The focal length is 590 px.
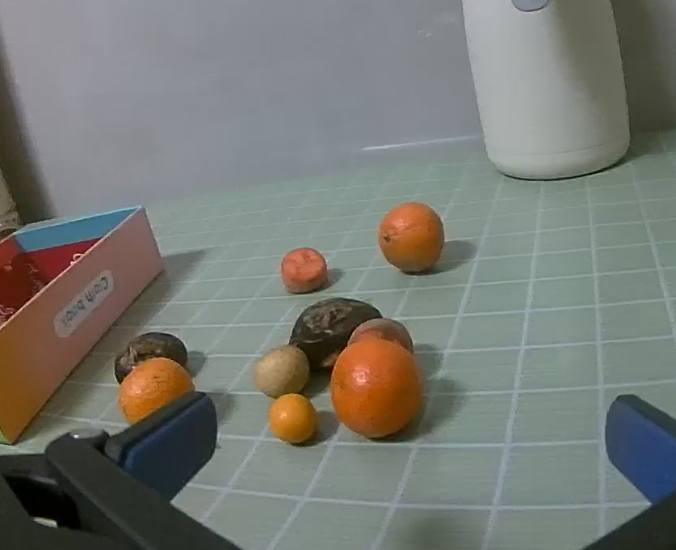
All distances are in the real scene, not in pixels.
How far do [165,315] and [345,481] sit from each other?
239mm

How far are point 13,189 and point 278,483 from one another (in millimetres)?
880

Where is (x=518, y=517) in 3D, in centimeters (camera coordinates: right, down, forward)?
(5.9, 8.2, 18.5)

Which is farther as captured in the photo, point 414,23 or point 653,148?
point 414,23

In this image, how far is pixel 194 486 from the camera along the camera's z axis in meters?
0.245

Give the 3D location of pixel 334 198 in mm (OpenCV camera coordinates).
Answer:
(-4, -73, 572)

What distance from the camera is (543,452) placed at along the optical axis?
210 mm

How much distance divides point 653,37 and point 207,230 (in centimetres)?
47.8

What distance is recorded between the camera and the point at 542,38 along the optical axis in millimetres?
410

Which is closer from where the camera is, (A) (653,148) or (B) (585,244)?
(B) (585,244)

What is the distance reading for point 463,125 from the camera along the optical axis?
60.6 centimetres

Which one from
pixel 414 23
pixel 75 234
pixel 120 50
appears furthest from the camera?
pixel 120 50

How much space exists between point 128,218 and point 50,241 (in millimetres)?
122

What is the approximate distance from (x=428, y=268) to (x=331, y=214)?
0.179m

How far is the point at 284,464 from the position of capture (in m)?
0.246

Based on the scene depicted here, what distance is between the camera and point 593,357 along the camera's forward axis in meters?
0.252

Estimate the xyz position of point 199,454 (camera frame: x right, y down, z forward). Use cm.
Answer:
(-3.0, 3.8, 12.3)

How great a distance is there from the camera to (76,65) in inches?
30.14

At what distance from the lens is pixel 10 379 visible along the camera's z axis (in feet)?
1.042

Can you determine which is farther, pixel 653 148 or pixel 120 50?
pixel 120 50

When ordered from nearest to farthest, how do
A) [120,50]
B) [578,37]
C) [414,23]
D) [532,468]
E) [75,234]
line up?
[532,468] → [578,37] → [75,234] → [414,23] → [120,50]

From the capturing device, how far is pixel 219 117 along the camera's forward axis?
715 mm

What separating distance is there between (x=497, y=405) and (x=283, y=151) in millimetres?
518
